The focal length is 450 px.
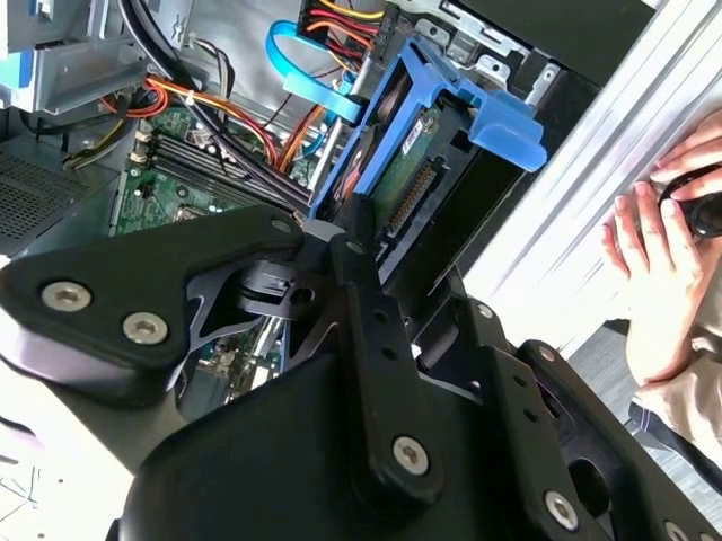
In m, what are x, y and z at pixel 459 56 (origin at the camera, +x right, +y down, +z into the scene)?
(0.050, -0.106, 0.222)

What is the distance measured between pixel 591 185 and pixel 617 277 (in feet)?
0.328

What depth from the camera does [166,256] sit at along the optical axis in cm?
8.3

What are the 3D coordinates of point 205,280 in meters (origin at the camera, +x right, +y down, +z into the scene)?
(-0.031, 0.002, 0.088)

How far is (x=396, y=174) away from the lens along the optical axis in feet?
0.459

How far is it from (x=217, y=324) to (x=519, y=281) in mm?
421

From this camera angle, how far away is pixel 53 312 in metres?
0.063

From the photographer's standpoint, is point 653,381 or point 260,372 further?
point 653,381

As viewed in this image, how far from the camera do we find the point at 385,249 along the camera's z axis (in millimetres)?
137

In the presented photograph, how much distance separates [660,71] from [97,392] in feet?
1.482

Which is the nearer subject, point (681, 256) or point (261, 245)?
point (261, 245)

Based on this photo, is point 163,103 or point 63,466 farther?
point 163,103

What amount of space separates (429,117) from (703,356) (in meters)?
0.604

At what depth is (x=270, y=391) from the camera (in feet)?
0.239

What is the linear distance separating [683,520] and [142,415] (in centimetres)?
9.5

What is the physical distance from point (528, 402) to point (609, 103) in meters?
0.379

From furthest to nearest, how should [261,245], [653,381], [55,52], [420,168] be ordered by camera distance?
[653,381]
[55,52]
[420,168]
[261,245]

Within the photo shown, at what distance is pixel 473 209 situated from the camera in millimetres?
128

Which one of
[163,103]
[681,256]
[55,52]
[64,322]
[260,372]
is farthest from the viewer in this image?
[260,372]

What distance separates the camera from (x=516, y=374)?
0.313ft

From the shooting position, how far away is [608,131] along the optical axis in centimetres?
38.9

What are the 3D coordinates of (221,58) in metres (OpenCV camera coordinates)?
(-0.099, -0.150, 0.316)

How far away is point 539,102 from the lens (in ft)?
0.708
